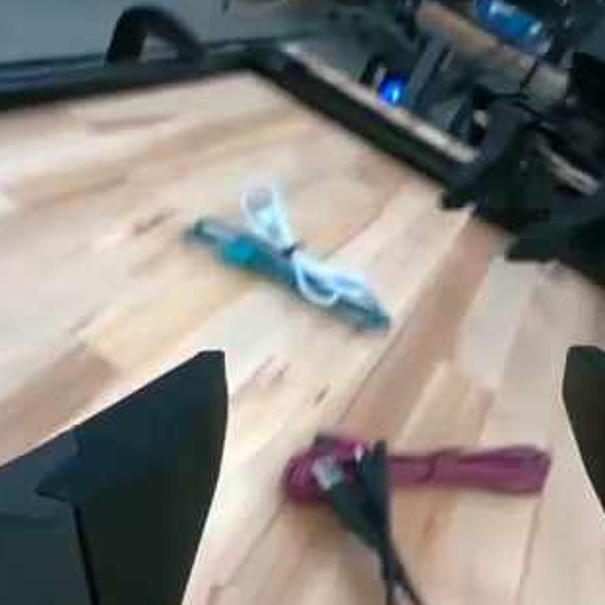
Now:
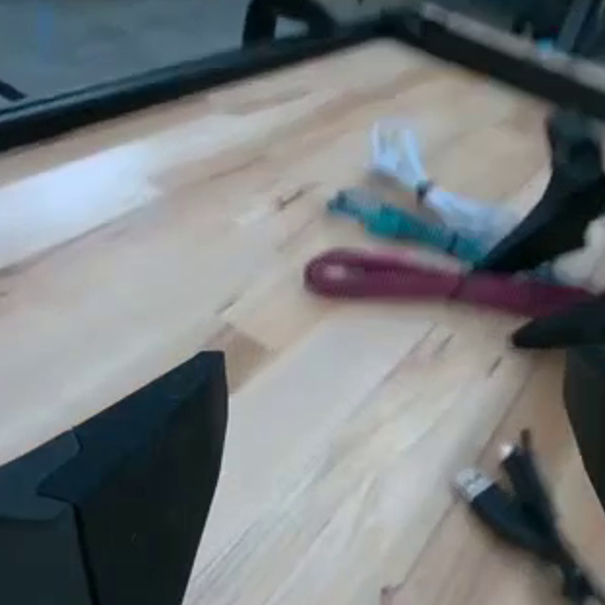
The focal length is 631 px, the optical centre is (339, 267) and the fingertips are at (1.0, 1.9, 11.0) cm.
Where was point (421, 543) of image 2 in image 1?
[249, 544]
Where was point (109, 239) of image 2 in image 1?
out of view
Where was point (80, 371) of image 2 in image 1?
out of view
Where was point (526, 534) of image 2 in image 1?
[365, 525]
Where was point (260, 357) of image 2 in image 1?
[109, 377]
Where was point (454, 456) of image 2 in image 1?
[284, 470]
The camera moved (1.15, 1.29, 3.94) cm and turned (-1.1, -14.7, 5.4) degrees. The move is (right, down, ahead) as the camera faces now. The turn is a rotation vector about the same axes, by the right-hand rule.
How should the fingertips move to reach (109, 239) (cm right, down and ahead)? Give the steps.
Match in image 1: out of view, so can't triangulate
Depth ≈ 33.4 cm
Right of the camera = (x − centre x) × depth / focal length = (109 − 339) × 33.4 / 631 = -12.2 cm
Down from the camera = (y − centre y) × depth / focal length = (239 − 267) × 33.4 / 631 = -1.5 cm
Offset = (right, down, depth) − fingertips = (-12.2, -1.5, 33.4) − (1.0, 1.9, 11.0) = (-13.2, -3.4, 22.4) cm
Is that point where the fingertips would close? no
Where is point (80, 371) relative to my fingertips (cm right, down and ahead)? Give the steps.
Match in image 1: out of view, so can't triangulate
Depth ≈ 26.1 cm
Right of the camera = (x − centre x) × depth / focal length = (80 − 339) × 26.1 / 631 = -10.7 cm
Down from the camera = (y − centre y) × depth / focal length = (371 − 267) × 26.1 / 631 = 4.3 cm
Offset = (right, down, depth) − fingertips = (-10.7, 4.3, 26.1) − (1.0, 1.9, 11.0) = (-11.7, 2.4, 15.1) cm
Is that point where the fingertips would close? no
